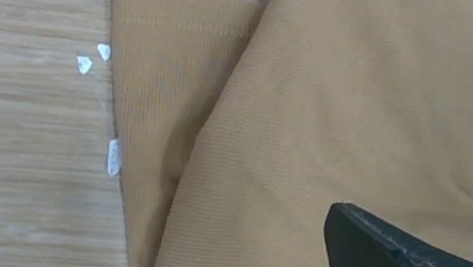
To center on the ochre cloth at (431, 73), the arm must translate right.
The camera sees the ochre cloth at a depth of 0.271 m.
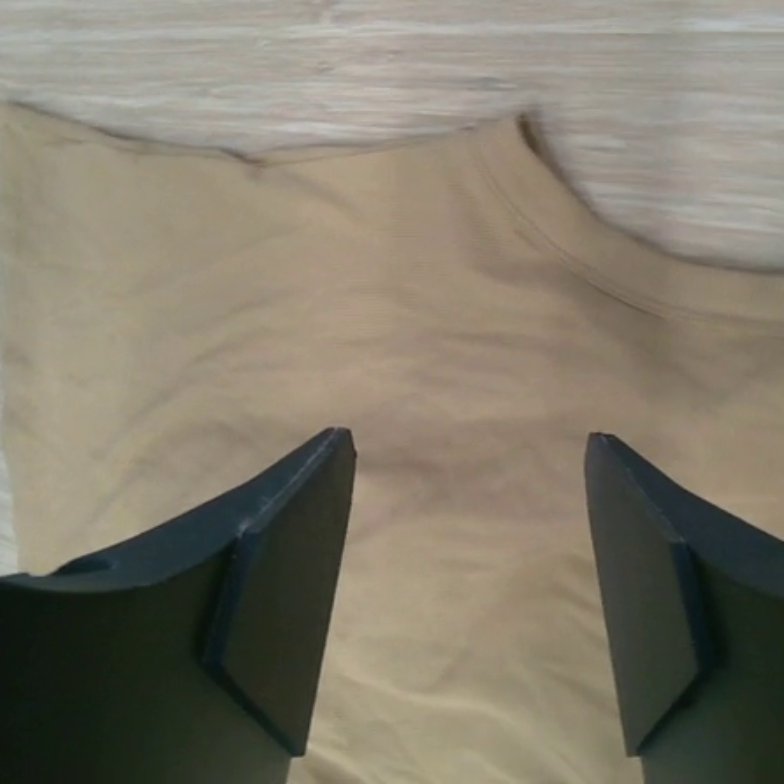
To center on the ochre cloth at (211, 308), the arm must translate left.
The camera sees the ochre cloth at a depth of 0.358 m.
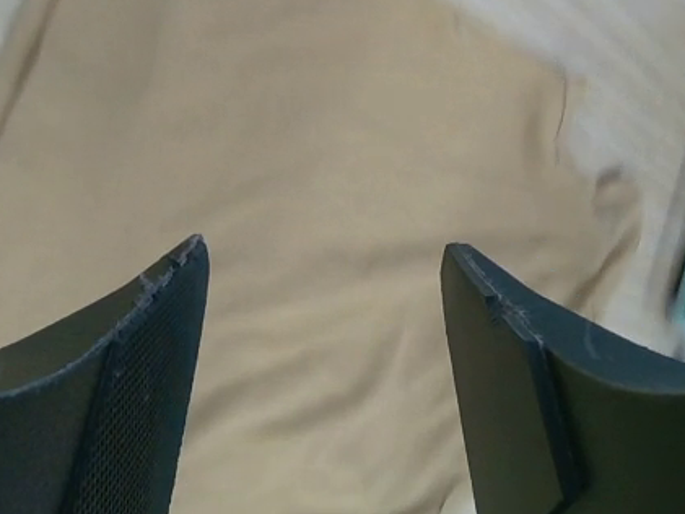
To center on the ochre cloth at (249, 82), the arm must translate left.
The camera sees the ochre cloth at a depth of 0.307 m.
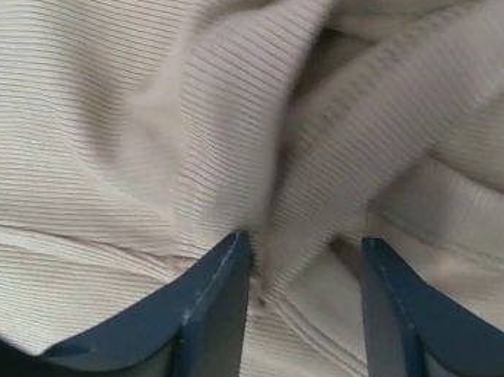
To center on the ochre cloth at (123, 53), the arm must translate left.
The camera sees the ochre cloth at a depth of 0.159 m.
